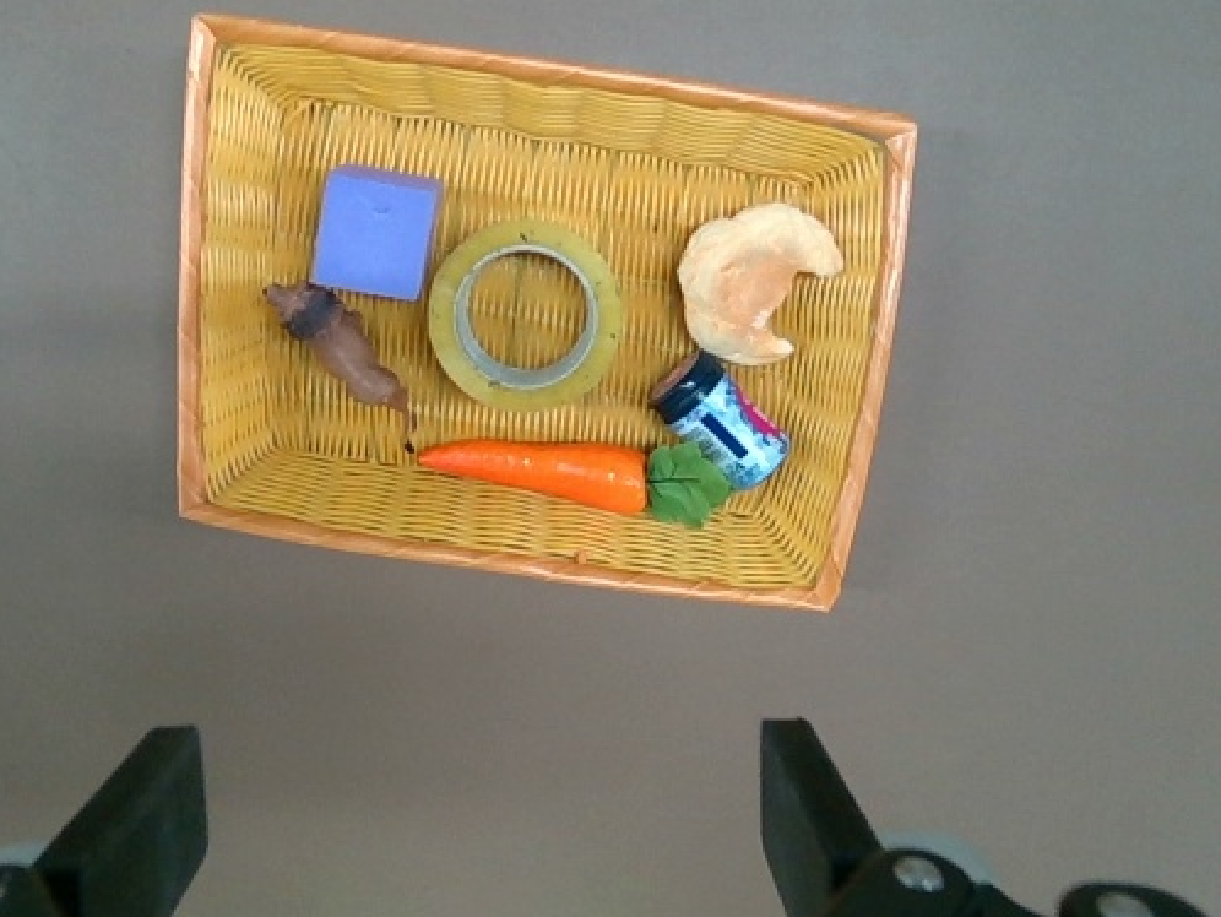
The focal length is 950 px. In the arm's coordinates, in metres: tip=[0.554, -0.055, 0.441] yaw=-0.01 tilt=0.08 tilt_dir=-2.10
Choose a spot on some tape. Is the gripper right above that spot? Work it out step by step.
Tape: at (518, 388)
Where the gripper would land: (550, 361)
Offset right in the picture ≈ -0.018 m
Offset up in the picture ≈ -0.014 m
Picture right, in the arm's axes = (cos(yaw), sin(yaw)) = (cos(-0.01), sin(-0.01)) = (1.000, -0.010)
Picture up, in the arm's axes = (-sin(yaw), cos(yaw)) = (0.010, 1.000)
Move = offset right × picture right + offset up × picture up = -0.018 × (1.000, -0.010) + (-0.014) × (0.010, 1.000) = (-0.018, -0.014) m
Target = tip + move = (0.554, -0.055) + (-0.018, -0.014) = (0.536, -0.069) m
Length of the move = √((-0.018)² + (-0.014)²) = 0.023 m
Lined up (within 0.02 m)? 0.023 ≥ 0.02, so no
